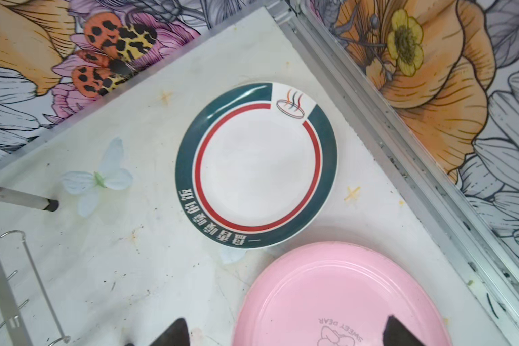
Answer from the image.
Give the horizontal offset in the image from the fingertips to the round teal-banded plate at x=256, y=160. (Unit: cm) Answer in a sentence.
The arm's lateral step to align the jaws with the round teal-banded plate at x=256, y=160 is 4.0 cm to the left.

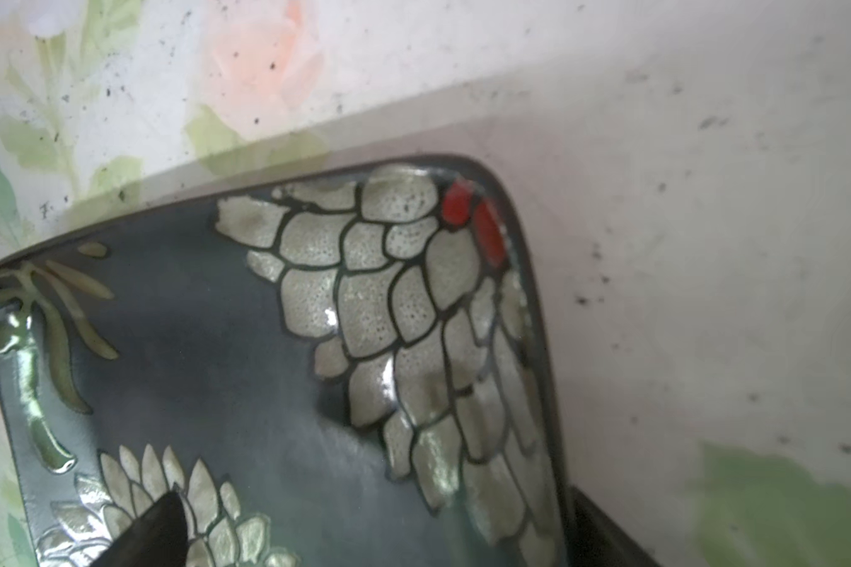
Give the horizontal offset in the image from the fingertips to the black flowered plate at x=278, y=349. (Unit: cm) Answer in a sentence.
The arm's lateral step to align the jaws with the black flowered plate at x=278, y=349 is 2.5 cm to the left.

